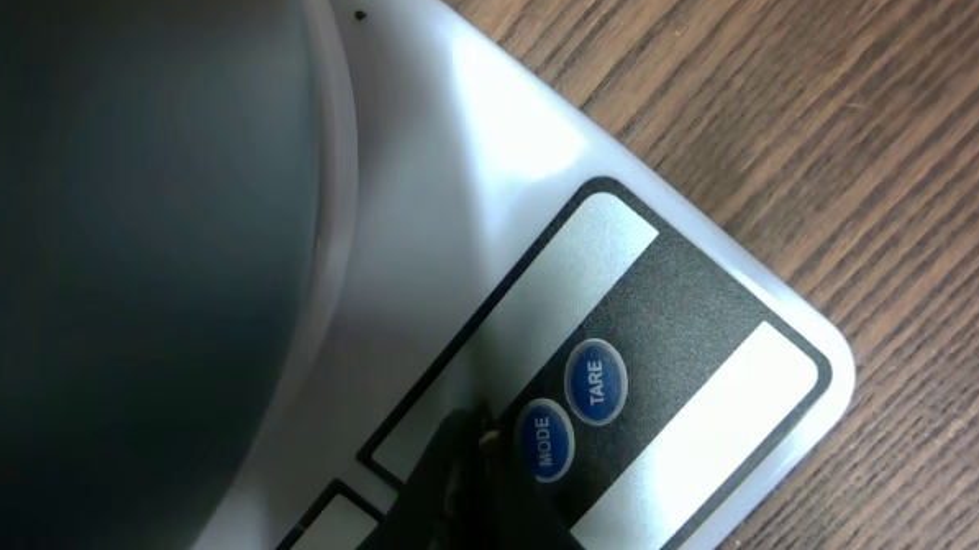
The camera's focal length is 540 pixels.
How far is the white scale at x=601, y=260 from the end of the gripper fingers?
[A] 4.0 centimeters [B] 7.5 centimeters [C] 2.1 centimeters [D] 14.1 centimeters
[A] 4.0 centimeters

